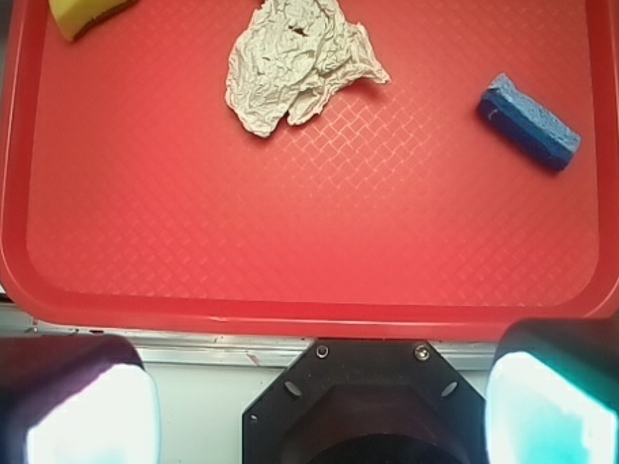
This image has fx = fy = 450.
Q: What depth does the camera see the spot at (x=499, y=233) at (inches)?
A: I'd say 11.1 in.
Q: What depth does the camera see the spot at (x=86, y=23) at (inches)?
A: I'd say 11.3 in.
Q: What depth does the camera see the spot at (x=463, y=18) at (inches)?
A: I'd say 11.2 in.
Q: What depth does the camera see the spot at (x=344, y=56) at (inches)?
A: I'd say 10.7 in.
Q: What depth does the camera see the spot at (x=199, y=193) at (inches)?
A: I'd say 11.3 in.
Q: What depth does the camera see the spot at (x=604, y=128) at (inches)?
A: I'd say 10.9 in.
